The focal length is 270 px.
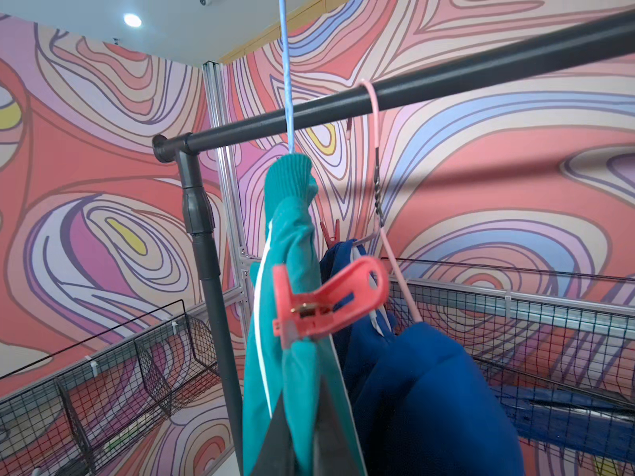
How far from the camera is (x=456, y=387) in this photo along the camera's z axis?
5.10 inches

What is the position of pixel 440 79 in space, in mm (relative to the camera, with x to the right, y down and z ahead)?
(80, -96, 177)

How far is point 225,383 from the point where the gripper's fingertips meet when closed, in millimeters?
313

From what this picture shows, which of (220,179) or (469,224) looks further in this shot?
(220,179)

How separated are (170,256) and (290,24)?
21.75 inches

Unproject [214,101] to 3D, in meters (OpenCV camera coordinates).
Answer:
(-0.267, -0.329, 0.677)

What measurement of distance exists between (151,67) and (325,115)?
575 millimetres

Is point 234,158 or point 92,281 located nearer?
point 92,281

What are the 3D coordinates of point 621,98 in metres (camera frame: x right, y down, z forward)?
(0.366, -0.157, 0.336)

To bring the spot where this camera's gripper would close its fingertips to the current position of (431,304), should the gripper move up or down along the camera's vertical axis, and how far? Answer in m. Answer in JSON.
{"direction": "down", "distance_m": 0.059}

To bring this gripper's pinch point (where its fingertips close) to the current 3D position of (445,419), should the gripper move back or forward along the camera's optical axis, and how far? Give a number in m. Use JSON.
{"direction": "forward", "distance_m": 0.030}

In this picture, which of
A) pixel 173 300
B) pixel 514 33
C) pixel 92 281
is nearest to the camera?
pixel 514 33

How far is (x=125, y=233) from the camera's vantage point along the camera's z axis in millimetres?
542

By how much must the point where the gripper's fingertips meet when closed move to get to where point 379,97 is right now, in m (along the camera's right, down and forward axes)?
(0.047, -0.144, 0.097)

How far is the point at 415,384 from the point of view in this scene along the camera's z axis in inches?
5.41

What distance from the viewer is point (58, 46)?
447 millimetres

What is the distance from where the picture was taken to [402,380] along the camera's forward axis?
0.473 ft

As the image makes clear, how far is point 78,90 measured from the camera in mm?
471

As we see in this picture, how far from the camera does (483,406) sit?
0.413ft

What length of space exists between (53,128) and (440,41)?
664 millimetres

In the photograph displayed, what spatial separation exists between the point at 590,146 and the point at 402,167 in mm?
243

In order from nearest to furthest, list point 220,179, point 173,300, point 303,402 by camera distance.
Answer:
point 303,402 < point 173,300 < point 220,179

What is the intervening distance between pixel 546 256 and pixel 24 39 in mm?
878

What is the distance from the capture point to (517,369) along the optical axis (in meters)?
0.455

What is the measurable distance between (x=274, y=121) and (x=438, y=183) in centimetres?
34.1

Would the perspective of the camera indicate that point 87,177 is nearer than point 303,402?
No

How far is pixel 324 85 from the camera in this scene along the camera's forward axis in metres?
0.551
